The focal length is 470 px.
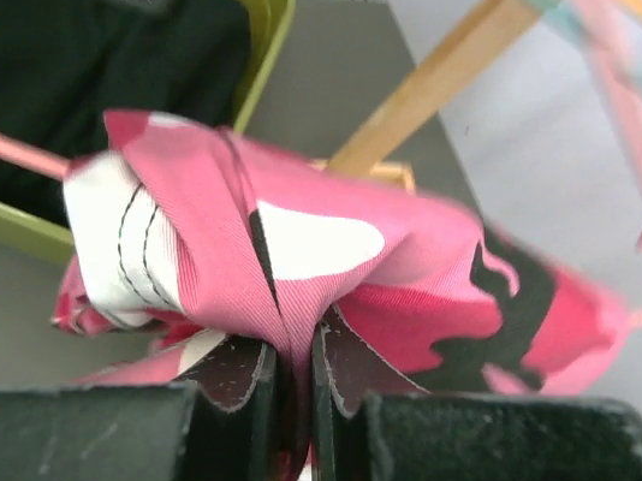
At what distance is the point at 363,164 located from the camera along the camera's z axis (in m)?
0.527

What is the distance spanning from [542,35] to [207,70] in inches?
18.19

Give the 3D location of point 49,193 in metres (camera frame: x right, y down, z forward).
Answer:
(-0.203, -0.036, 0.345)

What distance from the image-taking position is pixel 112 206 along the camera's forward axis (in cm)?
11.1

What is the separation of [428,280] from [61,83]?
1.020 feet

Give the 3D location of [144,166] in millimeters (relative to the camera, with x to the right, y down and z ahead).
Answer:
(-43, -18, 114)

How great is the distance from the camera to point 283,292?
105 mm

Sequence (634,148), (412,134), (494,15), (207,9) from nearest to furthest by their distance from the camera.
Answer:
(494,15) < (207,9) < (634,148) < (412,134)

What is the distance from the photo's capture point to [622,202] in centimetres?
56.8

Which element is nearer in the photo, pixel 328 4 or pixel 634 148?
pixel 634 148

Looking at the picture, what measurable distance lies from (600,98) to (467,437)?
0.650 m

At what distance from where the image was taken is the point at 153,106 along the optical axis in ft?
1.119

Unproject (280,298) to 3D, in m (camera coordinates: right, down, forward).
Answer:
(-0.009, 0.013, 0.103)

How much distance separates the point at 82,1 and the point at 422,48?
588 mm

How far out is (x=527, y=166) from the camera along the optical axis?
66.5 cm

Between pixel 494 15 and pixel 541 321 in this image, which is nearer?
pixel 541 321

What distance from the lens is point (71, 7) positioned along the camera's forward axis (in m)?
0.329

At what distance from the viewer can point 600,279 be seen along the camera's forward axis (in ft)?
1.998

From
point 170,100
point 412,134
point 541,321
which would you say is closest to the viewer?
point 541,321

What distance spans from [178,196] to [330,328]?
4.7 cm

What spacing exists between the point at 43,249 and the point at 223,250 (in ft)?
1.147

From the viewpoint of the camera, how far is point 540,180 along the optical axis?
65.4cm

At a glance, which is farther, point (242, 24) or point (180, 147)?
point (242, 24)
